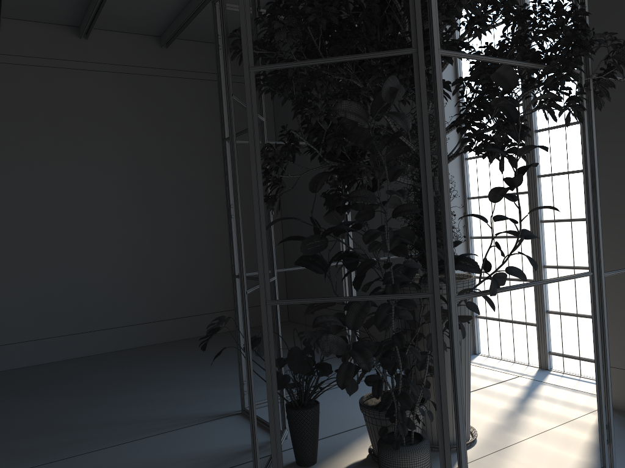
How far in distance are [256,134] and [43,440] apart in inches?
126

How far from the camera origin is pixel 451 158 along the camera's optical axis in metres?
3.40

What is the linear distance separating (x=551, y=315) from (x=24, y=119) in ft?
21.2

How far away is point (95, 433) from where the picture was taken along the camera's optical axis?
4236mm

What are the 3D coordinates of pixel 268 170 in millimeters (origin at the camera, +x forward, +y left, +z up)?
(3080, 248, 363)

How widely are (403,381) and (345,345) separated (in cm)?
82

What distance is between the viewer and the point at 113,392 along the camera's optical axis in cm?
534

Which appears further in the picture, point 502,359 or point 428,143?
point 502,359

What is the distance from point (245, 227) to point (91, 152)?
2.43m

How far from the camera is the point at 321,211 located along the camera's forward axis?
760cm

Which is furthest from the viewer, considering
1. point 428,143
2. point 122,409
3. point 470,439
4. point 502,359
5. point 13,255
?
point 13,255

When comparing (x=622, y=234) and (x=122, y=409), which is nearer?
(x=622, y=234)

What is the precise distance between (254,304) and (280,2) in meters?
5.61

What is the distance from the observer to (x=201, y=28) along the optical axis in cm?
749

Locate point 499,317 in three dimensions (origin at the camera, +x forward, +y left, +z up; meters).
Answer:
(5.53, -1.91, -0.86)

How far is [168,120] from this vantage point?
771 cm

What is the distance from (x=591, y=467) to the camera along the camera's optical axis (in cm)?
312

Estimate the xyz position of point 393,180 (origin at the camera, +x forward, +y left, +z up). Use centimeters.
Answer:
(247, -37, 25)

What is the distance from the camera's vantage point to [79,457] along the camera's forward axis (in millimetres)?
3785

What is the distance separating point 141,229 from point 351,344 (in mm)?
5601

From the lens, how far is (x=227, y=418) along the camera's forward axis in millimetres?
4354

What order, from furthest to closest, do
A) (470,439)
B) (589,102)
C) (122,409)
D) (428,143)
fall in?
(122,409) > (470,439) > (589,102) > (428,143)

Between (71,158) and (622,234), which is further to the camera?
(71,158)
